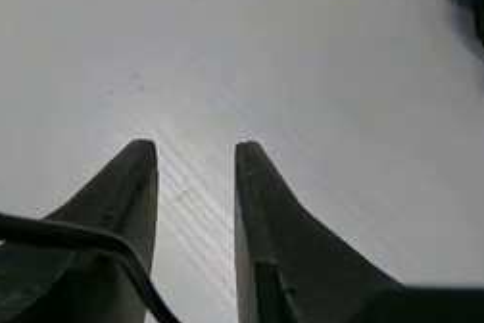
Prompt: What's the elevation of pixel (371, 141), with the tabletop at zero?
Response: Approximately 0 mm.

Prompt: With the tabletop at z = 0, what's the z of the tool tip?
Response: Approximately 203 mm.

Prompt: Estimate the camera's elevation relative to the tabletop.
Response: Approximately 340 mm.

